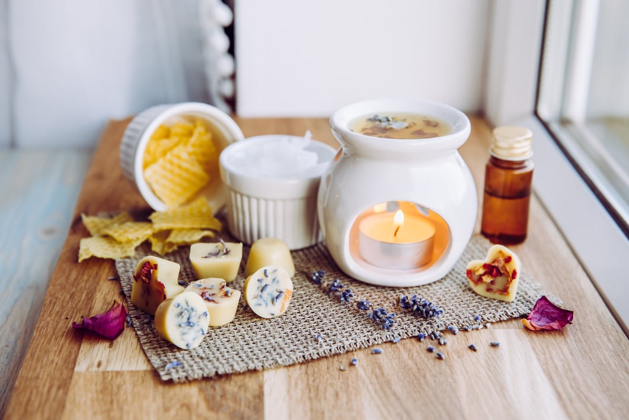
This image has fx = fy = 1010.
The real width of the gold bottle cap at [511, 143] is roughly 2.0 centimeters.
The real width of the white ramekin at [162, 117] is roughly 6.5 centimeters.
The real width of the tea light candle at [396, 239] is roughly 3.8 centimeters.
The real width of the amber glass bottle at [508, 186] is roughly 2.3 centimeters.
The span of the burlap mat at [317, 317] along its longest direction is 19.0 centimeters.
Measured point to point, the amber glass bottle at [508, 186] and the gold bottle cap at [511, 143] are 2.6 centimeters apart.
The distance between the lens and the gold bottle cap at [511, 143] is 51.8 centimeters.
